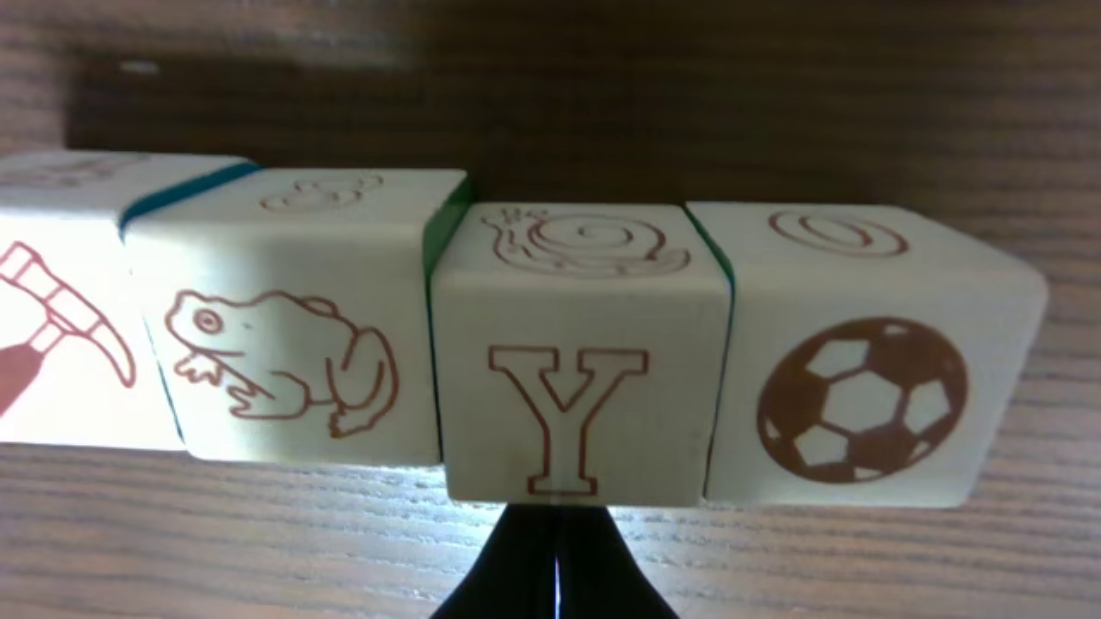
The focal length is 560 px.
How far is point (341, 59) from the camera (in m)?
0.07
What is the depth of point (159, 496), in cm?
10.6
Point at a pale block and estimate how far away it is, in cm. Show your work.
Pixel: (582, 286)
Opposite edges: (436, 352), (720, 356)
Size in the image = √((720 − 436)² + (356 − 352)²) = 284 px
True size ≈ 2.9 cm
Distance from the camera = focal length × true size ÷ size in the image = 560 × 2.9 ÷ 284 = 5.7 cm
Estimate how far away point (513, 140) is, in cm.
7.7
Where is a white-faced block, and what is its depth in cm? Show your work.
Pixel: (888, 310)
Opposite edges: (727, 353), (1025, 358)
Size in the image = √((1025 − 727)² + (358 − 353)²) = 298 px
True size ≈ 3.0 cm
Distance from the camera = focal length × true size ÷ size in the image = 560 × 3.0 ÷ 298 = 5.6 cm
